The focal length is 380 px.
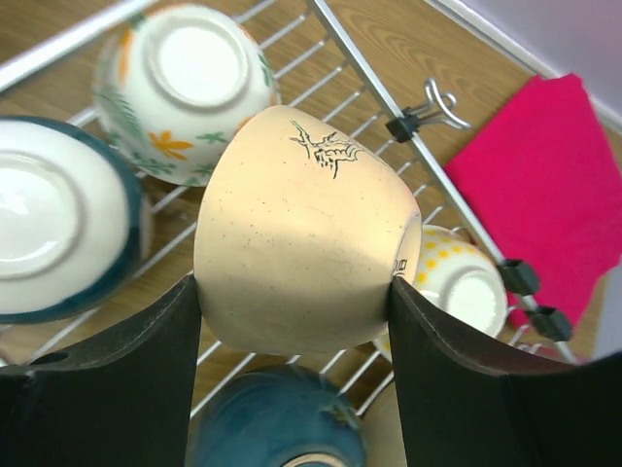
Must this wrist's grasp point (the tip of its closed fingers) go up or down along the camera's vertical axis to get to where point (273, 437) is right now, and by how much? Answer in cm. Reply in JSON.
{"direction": "down", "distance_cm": 9.3}

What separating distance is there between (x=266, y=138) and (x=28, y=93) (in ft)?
0.769

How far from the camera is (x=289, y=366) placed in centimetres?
27.3

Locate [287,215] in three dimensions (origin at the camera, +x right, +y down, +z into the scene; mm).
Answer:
(-9, -7, 126)

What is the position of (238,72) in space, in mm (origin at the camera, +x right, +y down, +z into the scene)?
(-43, -93, 217)

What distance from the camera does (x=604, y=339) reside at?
18.00 inches

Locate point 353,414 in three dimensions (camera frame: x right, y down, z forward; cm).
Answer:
(2.6, 11.6, 24.6)

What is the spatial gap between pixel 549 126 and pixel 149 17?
0.399m

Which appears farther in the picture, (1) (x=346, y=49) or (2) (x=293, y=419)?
(1) (x=346, y=49)

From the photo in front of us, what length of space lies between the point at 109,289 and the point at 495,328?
0.828 ft

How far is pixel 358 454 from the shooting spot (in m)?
0.227

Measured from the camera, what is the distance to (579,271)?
1.389 feet

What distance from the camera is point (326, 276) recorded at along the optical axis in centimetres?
12.8

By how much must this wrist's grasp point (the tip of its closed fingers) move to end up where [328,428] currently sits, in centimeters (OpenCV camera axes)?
(1.4, 9.3, 7.3)

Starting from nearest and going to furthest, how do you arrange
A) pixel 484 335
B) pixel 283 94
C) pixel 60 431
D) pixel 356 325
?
pixel 60 431 → pixel 484 335 → pixel 356 325 → pixel 283 94

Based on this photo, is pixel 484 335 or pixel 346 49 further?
pixel 346 49

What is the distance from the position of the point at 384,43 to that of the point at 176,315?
1.159 feet

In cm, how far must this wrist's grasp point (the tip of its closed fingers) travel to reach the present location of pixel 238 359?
18.1

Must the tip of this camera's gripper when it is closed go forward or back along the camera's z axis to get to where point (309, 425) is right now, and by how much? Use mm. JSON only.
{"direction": "forward", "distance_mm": 70}

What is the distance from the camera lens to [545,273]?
40.3 cm

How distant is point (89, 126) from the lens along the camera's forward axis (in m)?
0.276

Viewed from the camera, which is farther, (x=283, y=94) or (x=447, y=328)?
(x=283, y=94)

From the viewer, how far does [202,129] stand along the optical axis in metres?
0.217

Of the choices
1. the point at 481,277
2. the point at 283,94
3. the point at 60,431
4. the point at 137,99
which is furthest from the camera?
the point at 283,94

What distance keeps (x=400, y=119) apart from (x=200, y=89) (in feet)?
0.497

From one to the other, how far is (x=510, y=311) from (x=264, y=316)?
338 mm

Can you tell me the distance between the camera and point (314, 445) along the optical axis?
0.212 m
